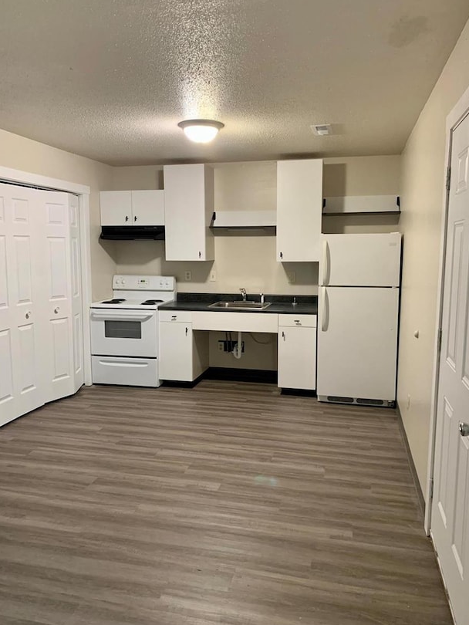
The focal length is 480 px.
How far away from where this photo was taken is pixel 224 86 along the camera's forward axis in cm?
277

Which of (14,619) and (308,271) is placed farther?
(308,271)

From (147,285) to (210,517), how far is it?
337cm

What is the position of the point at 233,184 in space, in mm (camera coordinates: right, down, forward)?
(-13, -1423, 5312)

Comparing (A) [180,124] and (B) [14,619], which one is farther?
(A) [180,124]

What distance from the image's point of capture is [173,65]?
2.44 metres

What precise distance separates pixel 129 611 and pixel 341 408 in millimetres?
2908

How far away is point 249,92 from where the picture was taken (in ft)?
9.48

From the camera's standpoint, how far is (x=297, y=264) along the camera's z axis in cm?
523

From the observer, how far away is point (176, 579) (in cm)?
219

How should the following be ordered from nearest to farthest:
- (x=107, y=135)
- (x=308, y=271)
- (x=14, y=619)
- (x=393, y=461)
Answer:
(x=14, y=619) < (x=393, y=461) < (x=107, y=135) < (x=308, y=271)

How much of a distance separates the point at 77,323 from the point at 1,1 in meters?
3.50

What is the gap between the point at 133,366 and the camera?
5.12m

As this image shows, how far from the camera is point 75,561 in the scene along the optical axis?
2322 millimetres

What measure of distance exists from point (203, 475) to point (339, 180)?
11.0ft

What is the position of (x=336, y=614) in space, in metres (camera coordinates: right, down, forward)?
(0.42, 1.24, 1.97)

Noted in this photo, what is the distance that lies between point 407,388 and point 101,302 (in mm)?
3366

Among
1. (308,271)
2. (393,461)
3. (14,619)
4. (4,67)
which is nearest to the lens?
(14,619)

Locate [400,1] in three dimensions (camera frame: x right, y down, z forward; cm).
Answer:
(64, -119, 182)

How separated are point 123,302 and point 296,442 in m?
2.73

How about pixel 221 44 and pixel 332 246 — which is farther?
pixel 332 246

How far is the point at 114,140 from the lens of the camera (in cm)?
419

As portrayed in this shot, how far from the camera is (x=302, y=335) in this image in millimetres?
4699
